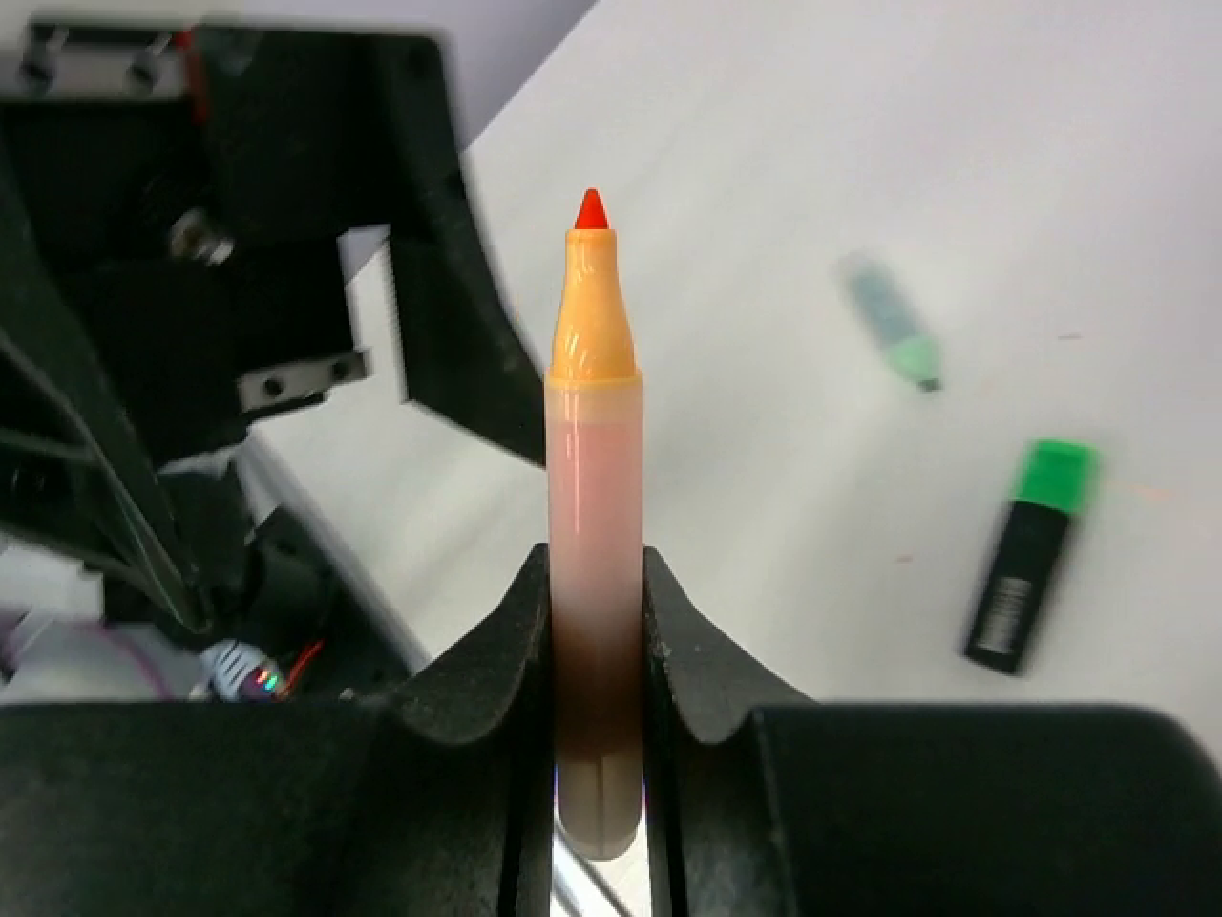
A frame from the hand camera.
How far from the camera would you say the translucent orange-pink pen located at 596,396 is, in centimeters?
It's 10.1 centimeters away.

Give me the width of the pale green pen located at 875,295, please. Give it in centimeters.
About 2.6 centimeters, judging by the image.

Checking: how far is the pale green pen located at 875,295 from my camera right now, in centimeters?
Roughly 41.6 centimeters.

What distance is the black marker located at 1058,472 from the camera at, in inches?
12.7 inches, roughly.

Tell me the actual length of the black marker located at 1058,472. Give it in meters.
0.105 meters end to end.

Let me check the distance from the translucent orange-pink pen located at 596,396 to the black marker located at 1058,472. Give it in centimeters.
I get 29.7 centimeters.

